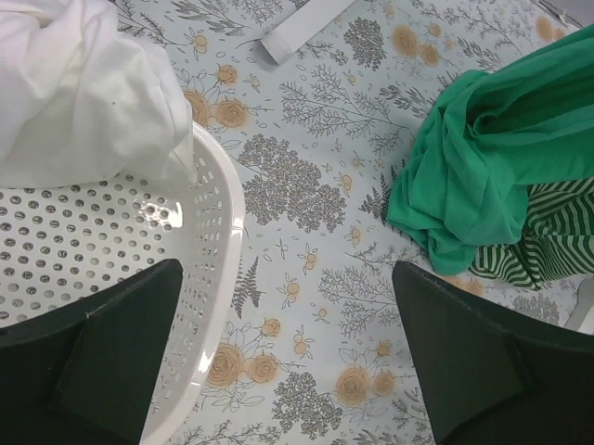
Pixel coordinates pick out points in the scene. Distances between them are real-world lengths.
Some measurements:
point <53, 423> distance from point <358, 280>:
0.350 metres
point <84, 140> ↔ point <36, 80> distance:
0.045 metres
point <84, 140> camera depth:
0.241 metres
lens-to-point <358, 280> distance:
0.400 metres
